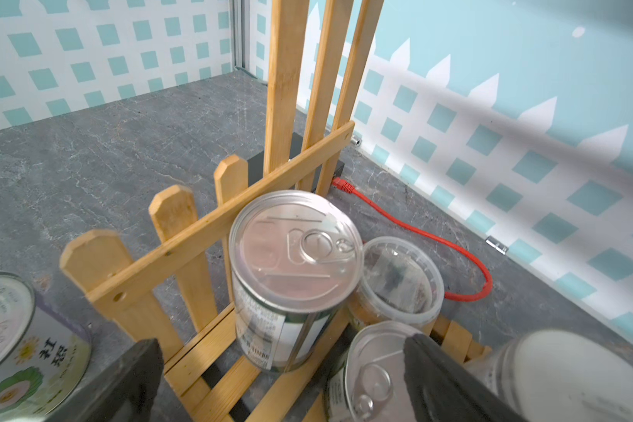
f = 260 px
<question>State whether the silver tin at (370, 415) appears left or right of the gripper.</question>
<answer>Looks like right.</answer>
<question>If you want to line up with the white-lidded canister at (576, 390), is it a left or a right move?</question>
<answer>Right, that's it.</answer>
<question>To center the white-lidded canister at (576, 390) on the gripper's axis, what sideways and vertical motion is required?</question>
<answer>It's 148 millimetres to the right and 46 millimetres down.</answer>
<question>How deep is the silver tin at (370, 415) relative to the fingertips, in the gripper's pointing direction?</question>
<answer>24 millimetres along the approach axis.</answer>
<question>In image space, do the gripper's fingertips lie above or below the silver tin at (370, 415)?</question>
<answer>In the photo, the gripper's fingertips are above the silver tin at (370, 415).</answer>
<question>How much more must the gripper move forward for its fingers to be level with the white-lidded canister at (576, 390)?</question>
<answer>18 millimetres.</answer>
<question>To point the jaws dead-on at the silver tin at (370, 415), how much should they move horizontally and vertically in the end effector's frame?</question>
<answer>To center the silver tin at (370, 415) on the tool axis, the gripper moves 51 millimetres to the right and 80 millimetres down.</answer>
